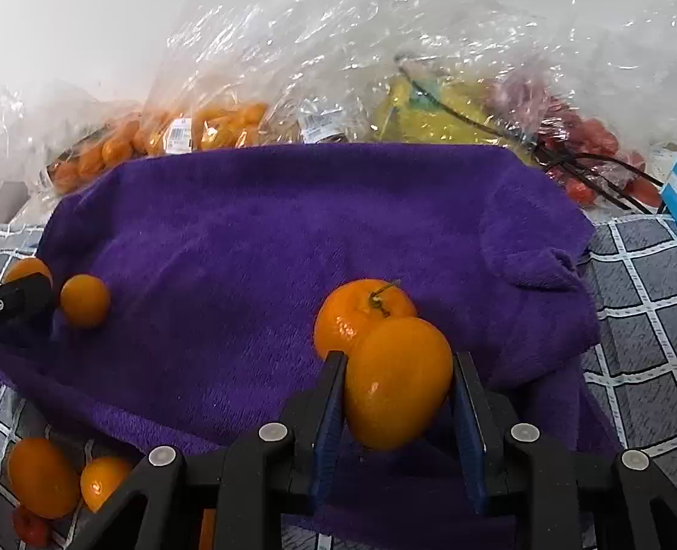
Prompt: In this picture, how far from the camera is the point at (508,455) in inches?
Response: about 2.7 in

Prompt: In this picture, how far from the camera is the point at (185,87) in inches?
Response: about 12.9 in

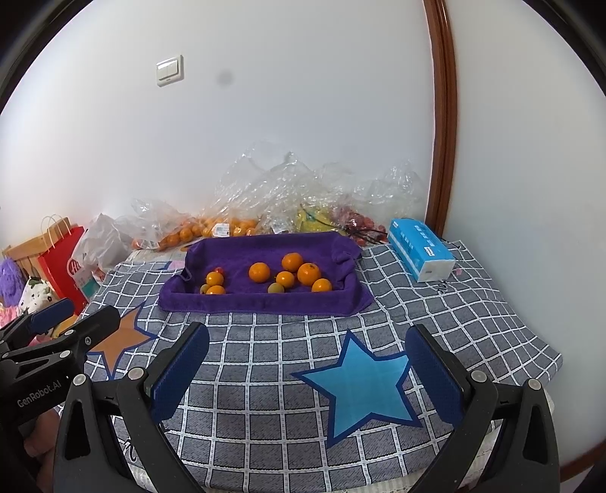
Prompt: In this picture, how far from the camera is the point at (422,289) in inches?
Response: about 15.9 in

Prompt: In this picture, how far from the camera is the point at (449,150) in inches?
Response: about 21.7 in

